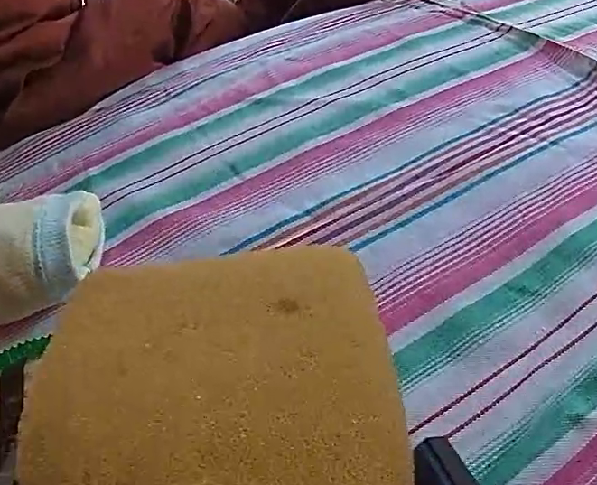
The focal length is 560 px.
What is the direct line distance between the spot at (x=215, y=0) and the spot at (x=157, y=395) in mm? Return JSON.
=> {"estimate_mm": 399}
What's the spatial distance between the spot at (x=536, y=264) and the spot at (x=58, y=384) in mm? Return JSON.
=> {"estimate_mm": 153}
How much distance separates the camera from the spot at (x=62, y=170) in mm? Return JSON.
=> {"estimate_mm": 283}
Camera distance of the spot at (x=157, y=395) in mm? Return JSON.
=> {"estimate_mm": 94}
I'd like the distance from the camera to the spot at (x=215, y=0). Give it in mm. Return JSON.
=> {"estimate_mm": 421}
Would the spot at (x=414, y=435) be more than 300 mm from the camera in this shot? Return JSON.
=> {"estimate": false}
